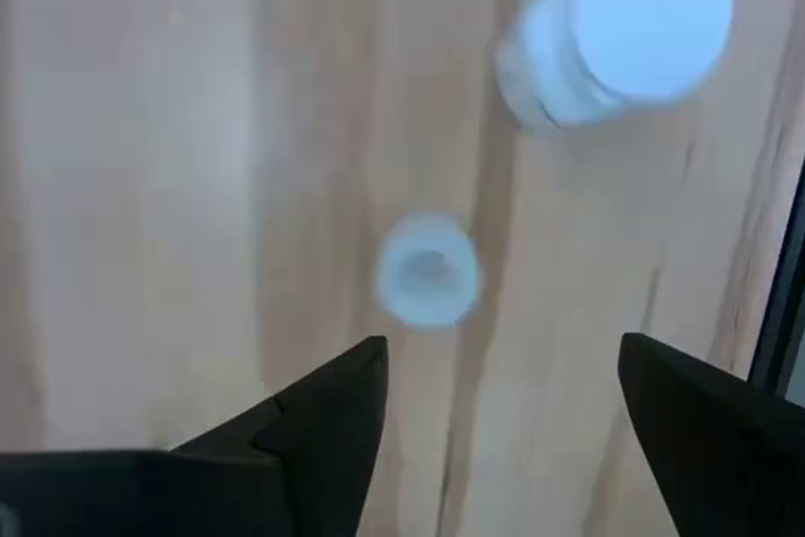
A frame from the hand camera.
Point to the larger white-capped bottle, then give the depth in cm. [625, 48], 11.1 centimeters
